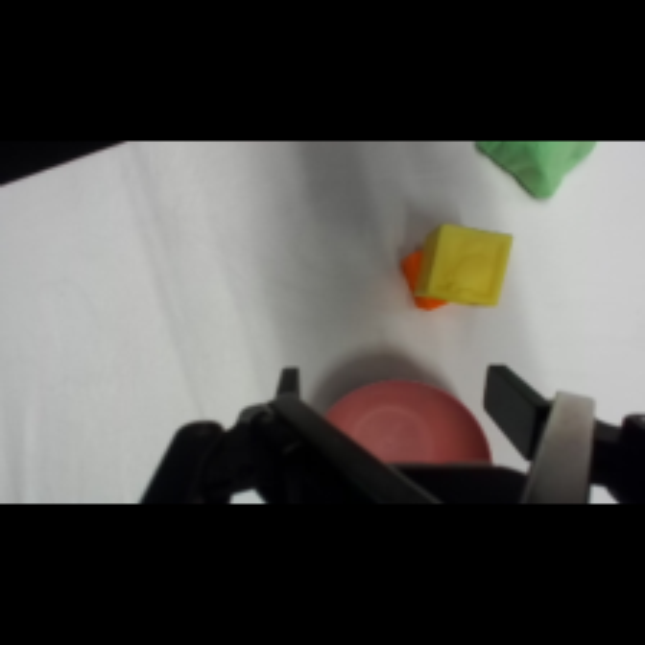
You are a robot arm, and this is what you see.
**Tell me how far into the scene pixel 1,240 sits, measured from the camera. No need to be exact.**
39 cm.

**For this image, determine the depth of pixel 433,246. No need to be exact.**
Approximately 28 cm.

**Quick one: pixel 450,283 nearer the lens than pixel 269,177?**
yes

**If I'm looking through this camera, how far away is pixel 90,384? No need to be exact.**
39 cm from the camera.

**Compute the depth of pixel 90,398 in camera coordinates. No need to be exact.**
Roughly 39 cm from the viewpoint.

